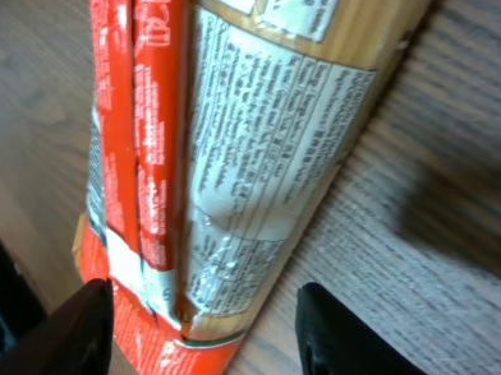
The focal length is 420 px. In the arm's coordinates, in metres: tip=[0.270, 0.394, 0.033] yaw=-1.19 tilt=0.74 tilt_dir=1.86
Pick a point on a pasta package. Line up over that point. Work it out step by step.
Pasta package: at (307, 4)
Spot straight below the gripper: (255, 265)
Error right in the picture ≈ 0.013 m
Error up in the picture ≈ 0.065 m
Picture right, in the arm's axes = (cos(yaw), sin(yaw)) = (cos(-1.19), sin(-1.19)) = (0.372, -0.928)
Picture up, in the arm's axes = (-sin(yaw), cos(yaw)) = (0.928, 0.372)
Move = error right · picture right + error up · picture up = 0.013 · (0.372, -0.928) + 0.065 · (0.928, 0.372) = (0.065, 0.012) m
Target = tip + move = (0.270, 0.394) + (0.065, 0.012) = (0.335, 0.406) m
Distance to move = √(0.065² + 0.012²) = 0.066 m
Already lined up (within 0.02 m)? 0.066 ≥ 0.02, so no
